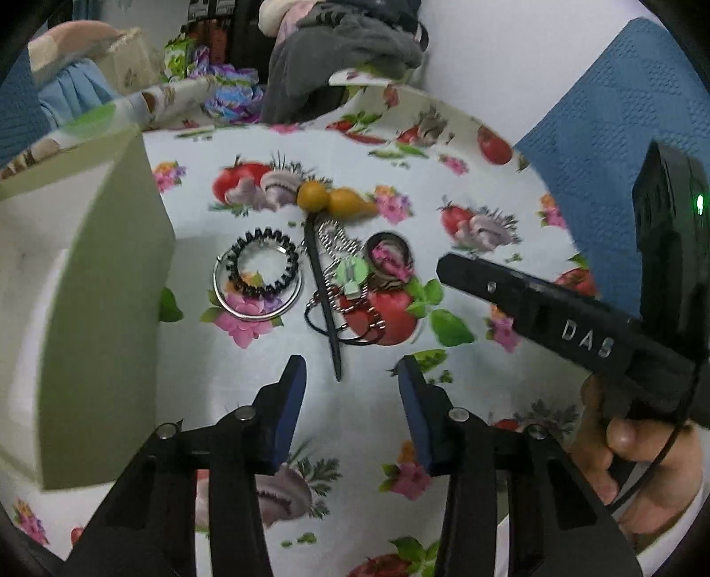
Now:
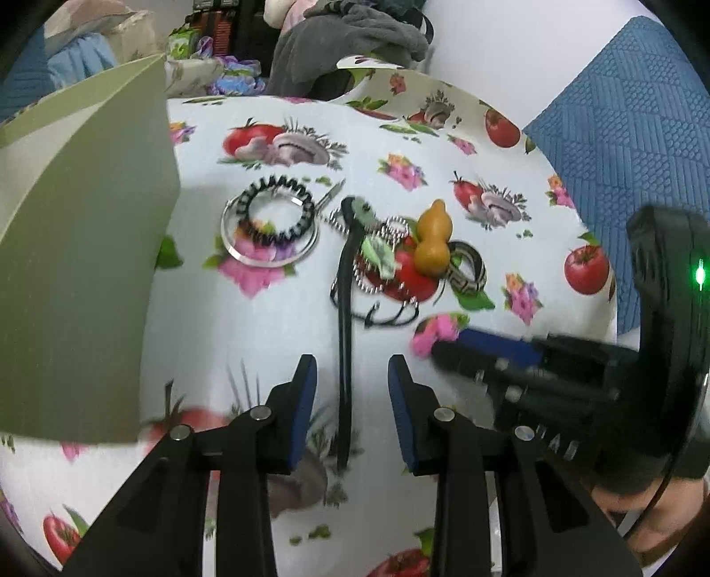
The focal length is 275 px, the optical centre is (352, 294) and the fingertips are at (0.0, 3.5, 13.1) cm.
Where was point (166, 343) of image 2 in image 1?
[174, 389]
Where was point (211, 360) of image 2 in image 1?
[212, 404]
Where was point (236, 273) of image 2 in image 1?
[230, 326]
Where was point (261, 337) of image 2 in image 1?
[254, 383]
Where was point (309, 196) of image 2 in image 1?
[293, 247]
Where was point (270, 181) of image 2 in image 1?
[255, 234]
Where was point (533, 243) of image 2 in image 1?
[521, 267]
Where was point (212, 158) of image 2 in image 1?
[203, 204]
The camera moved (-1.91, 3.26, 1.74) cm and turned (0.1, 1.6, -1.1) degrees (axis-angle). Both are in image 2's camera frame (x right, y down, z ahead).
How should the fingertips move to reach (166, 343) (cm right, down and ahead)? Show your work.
In image 1: (174, 389)
Lens distortion: too large to triangulate
Estimated depth: about 12.3 cm
Right of the camera: about -10.1 cm
Down from the camera: about 2.6 cm
Offset = (right, down, depth) - fingertips = (-10.1, 2.6, 12.3) - (0.0, 3.5, 13.1) = (-10.1, -0.9, -0.8) cm
Between the fingers? no
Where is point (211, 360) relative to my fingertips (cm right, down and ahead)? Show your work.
In image 1: (212, 404)
Lens distortion: too large to triangulate
Estimated depth: about 12.9 cm
Right of the camera: about -7.5 cm
Down from the camera: about 3.5 cm
Offset = (right, down, depth) - fingertips = (-7.5, 3.5, 12.9) - (0.0, 3.5, 13.1) = (-7.5, 0.0, -0.2) cm
Between the fingers? no
